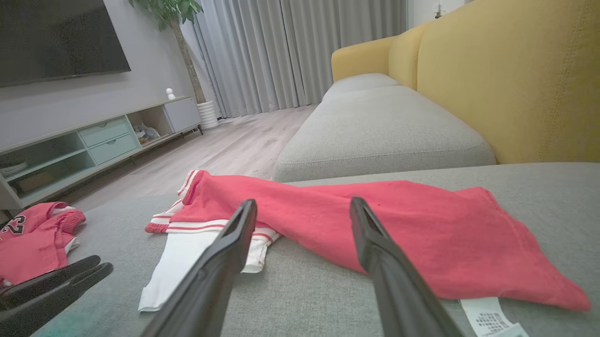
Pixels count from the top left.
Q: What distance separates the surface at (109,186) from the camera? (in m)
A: The camera is 1.819 m from the surface at (109,186).
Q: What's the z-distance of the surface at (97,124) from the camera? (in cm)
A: Roughly 179.0 cm from the viewpoint.
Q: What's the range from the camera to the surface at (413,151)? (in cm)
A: Depth: 53.9 cm.
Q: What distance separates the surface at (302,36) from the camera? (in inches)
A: The camera is 124.3 in from the surface at (302,36).
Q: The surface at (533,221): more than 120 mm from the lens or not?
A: yes
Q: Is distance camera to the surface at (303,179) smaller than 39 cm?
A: no
